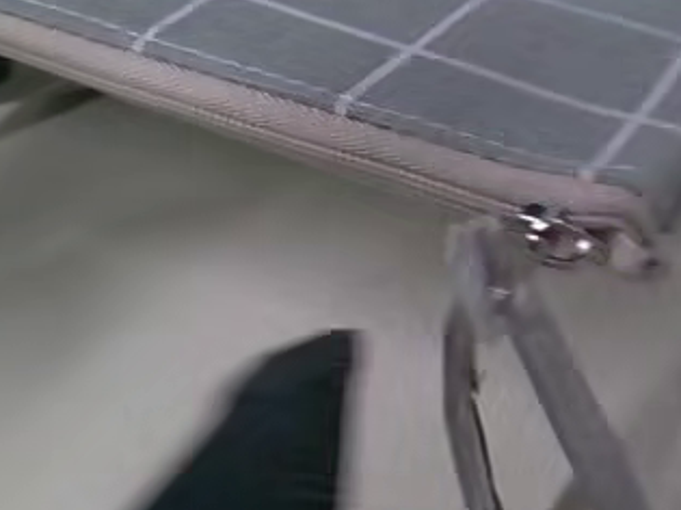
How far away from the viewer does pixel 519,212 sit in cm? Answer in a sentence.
Measured from the camera, pixel 519,212 is 11.7 cm away.
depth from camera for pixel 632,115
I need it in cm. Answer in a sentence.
The distance from the camera to pixel 632,115 is 13.3 cm.
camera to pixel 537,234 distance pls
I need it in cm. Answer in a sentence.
The distance from the camera to pixel 537,234 is 11.4 cm.
